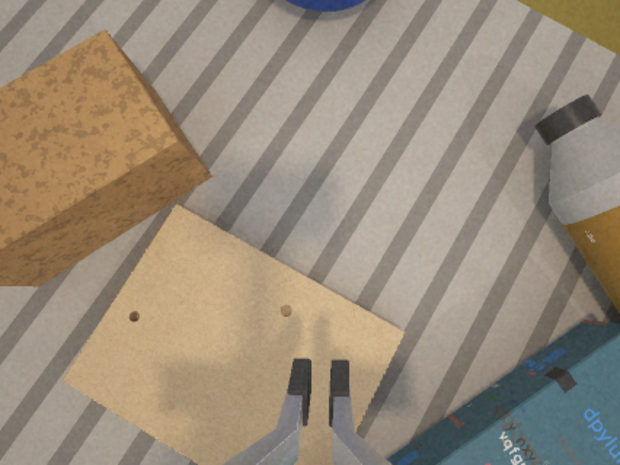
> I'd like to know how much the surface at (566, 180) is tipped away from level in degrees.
Approx. 78°.
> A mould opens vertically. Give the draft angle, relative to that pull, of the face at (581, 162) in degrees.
Approx. 32°.
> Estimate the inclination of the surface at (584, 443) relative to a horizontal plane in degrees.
Approx. 0°.
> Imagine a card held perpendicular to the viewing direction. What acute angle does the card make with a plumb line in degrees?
Approx. 82°.
